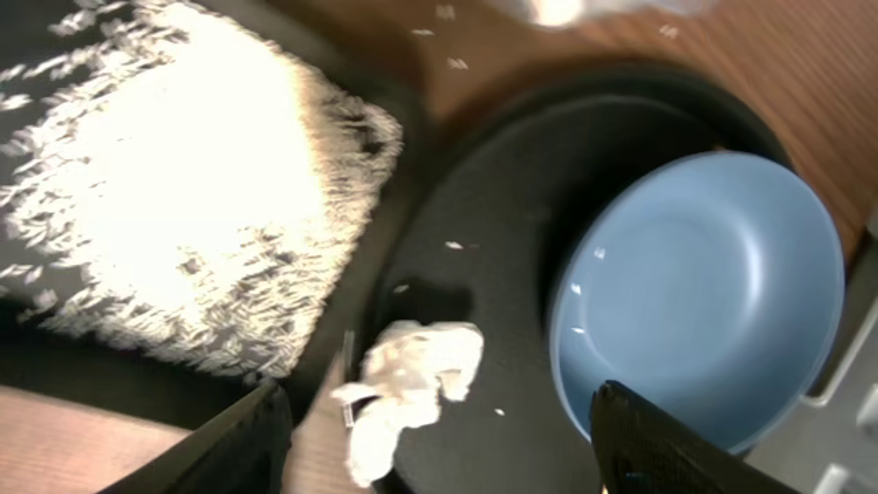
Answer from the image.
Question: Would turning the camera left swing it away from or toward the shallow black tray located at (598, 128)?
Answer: away from

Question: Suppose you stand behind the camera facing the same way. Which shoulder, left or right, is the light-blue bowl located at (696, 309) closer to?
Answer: right

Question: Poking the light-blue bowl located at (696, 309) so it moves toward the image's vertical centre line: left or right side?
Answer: right

